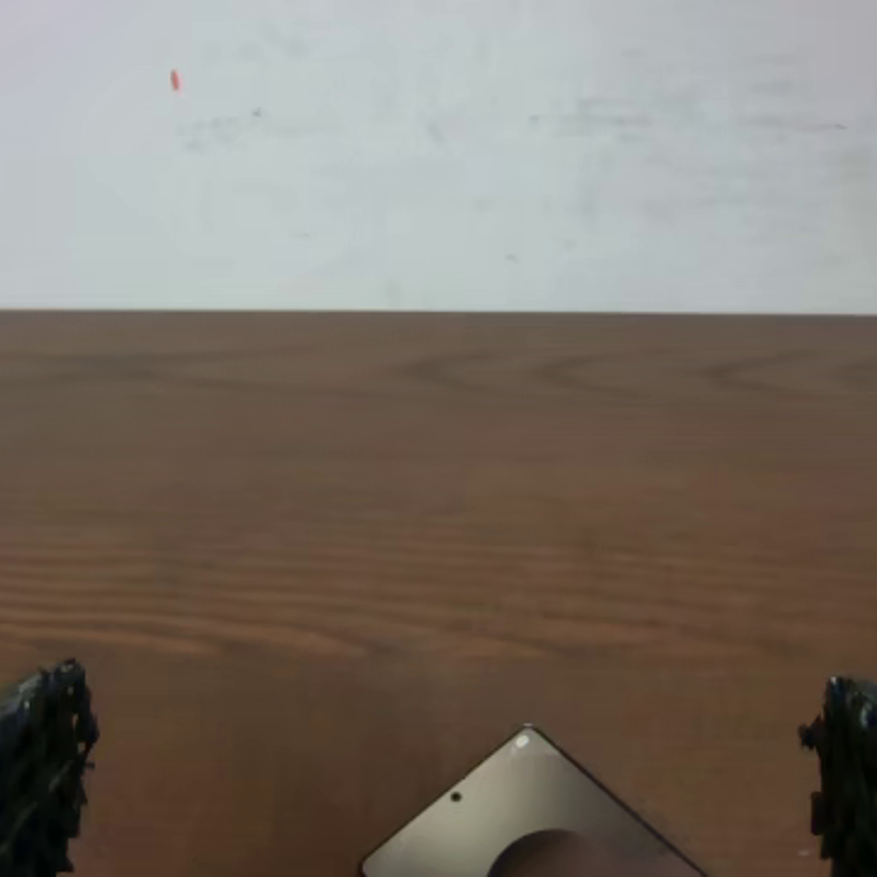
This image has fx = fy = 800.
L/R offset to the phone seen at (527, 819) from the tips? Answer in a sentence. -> The horizontal offset in the image from the tool tip to the phone seen at (527, 819) is 0.7 in right.
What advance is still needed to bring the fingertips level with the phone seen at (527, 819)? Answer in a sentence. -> The fingertips would come level with the phone seen at (527, 819) after a forward move of 3.9 in.
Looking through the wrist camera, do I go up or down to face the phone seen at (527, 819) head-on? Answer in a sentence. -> For the fingers to point right at the phone seen at (527, 819), the wrist-cam view says move down.
